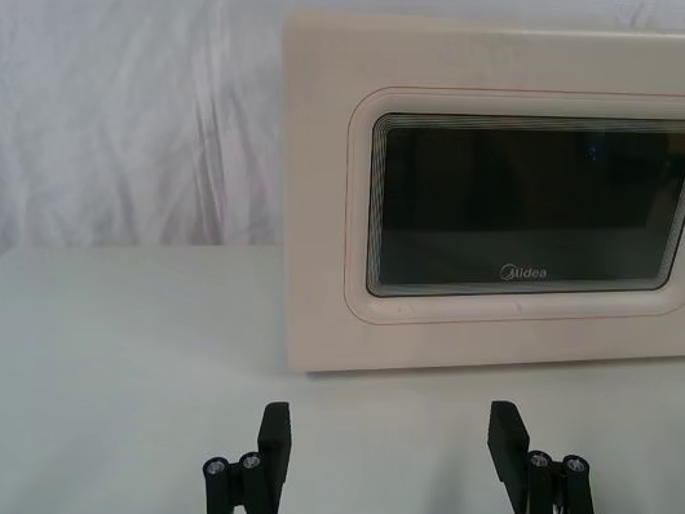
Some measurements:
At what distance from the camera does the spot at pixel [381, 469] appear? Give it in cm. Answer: About 32 cm
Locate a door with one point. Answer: [538, 209]
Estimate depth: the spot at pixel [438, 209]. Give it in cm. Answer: About 34 cm
